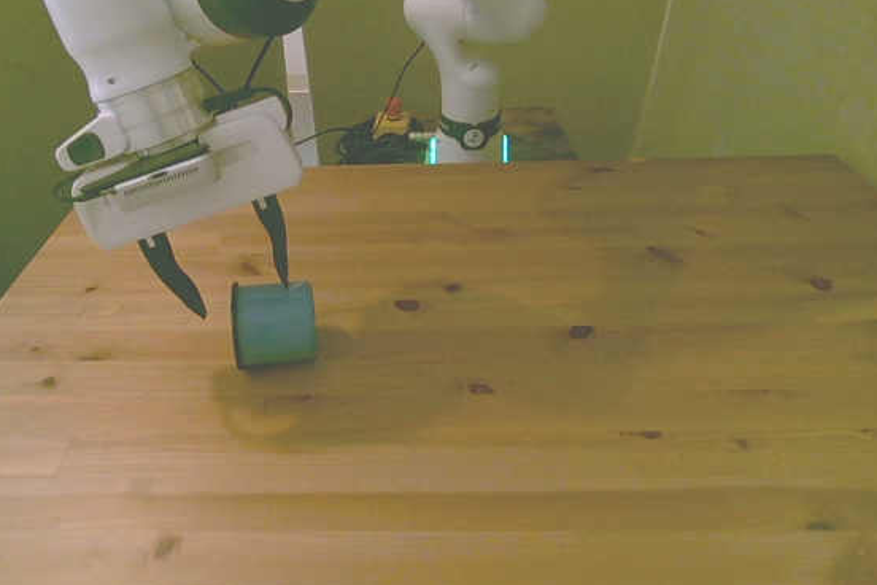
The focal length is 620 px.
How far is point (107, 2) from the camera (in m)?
0.466
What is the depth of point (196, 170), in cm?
54.5
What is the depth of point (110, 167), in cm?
52.6
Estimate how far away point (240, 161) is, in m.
0.546
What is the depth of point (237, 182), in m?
0.553
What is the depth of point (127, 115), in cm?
49.7
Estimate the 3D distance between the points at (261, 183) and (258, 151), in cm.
2.9
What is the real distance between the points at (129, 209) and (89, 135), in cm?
7.5
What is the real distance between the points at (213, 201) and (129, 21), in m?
0.164
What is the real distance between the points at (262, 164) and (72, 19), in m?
0.184
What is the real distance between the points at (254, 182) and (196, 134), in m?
0.065
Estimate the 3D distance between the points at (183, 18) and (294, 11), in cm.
10.1
